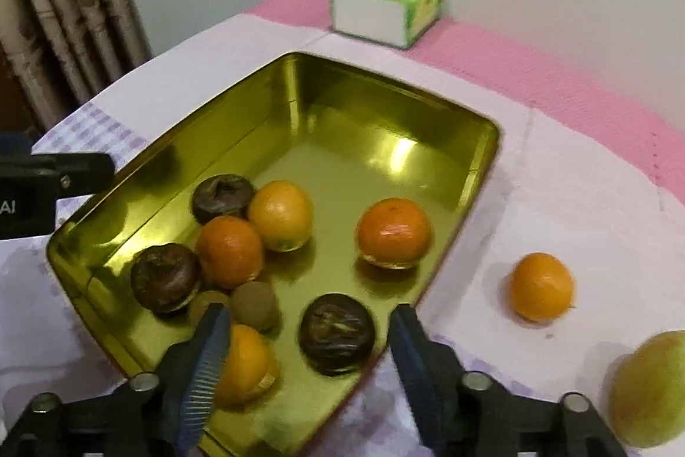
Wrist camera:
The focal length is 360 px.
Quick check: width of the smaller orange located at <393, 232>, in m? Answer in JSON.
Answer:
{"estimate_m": 0.039}
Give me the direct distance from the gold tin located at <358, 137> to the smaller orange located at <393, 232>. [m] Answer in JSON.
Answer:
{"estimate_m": 0.111}
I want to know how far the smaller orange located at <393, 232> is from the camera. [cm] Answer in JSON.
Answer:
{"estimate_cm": 17.2}
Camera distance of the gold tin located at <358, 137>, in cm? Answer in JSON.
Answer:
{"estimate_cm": 26.1}
